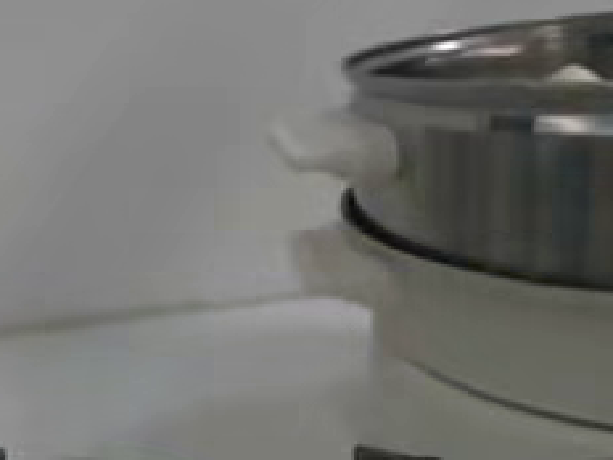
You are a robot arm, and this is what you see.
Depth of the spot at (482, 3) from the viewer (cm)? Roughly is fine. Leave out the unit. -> 72
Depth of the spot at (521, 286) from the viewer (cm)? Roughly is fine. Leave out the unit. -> 34
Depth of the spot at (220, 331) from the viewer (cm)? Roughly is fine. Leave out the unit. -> 68
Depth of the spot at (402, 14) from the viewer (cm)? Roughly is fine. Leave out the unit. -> 70
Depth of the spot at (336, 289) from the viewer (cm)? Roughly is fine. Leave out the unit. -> 41
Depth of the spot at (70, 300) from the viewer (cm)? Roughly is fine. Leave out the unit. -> 70
